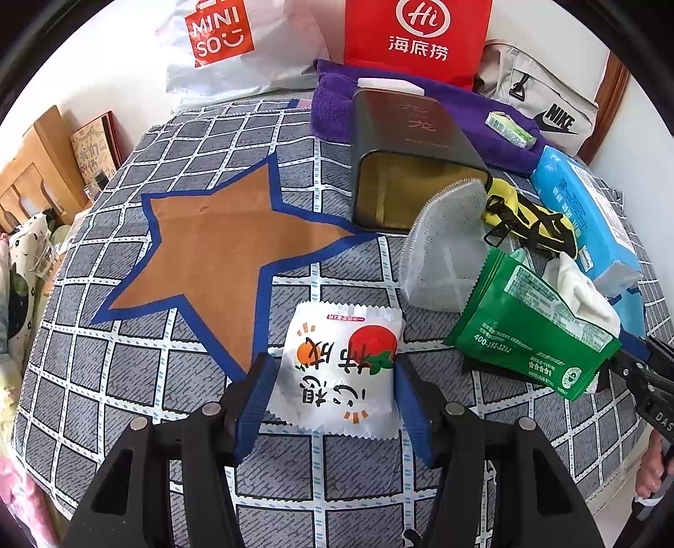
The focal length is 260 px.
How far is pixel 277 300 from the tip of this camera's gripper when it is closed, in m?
0.04

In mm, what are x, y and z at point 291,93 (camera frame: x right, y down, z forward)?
(-59, -287, 288)

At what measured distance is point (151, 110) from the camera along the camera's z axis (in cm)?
37.5

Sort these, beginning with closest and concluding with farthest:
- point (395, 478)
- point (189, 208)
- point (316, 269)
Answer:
1. point (395, 478)
2. point (316, 269)
3. point (189, 208)

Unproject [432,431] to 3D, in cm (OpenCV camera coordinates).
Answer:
(2.9, 4.1, 6.4)

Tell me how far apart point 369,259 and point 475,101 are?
0.40m

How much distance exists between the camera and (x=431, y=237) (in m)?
0.14

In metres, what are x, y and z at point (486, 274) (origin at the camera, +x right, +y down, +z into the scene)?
(0.070, -0.008, 0.103)

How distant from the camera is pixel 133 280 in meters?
0.14

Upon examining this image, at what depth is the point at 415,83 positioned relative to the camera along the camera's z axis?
0.29 metres

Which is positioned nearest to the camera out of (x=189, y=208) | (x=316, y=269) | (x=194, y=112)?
(x=316, y=269)

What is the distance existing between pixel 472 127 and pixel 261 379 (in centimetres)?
38.8

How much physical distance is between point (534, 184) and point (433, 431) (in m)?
0.31

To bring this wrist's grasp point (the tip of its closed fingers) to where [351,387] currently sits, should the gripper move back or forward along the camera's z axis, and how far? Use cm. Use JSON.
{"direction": "back", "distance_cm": 2.7}

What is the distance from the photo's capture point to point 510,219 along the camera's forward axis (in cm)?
14.4

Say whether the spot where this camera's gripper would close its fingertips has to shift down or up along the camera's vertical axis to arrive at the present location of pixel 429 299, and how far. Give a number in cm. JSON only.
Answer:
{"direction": "up", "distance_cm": 3.1}

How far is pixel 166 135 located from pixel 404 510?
0.41m

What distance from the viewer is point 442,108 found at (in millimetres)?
157

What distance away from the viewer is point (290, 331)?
0.12m

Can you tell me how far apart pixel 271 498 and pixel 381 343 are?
9.0cm

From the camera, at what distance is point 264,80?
254mm

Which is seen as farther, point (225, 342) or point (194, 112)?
point (194, 112)

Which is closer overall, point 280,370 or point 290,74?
point 280,370

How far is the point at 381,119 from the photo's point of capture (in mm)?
132

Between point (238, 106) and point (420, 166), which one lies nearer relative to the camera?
point (420, 166)

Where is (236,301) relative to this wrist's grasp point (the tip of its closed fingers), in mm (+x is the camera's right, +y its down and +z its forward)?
(-53, -30, 5)

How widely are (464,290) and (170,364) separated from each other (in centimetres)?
17.6
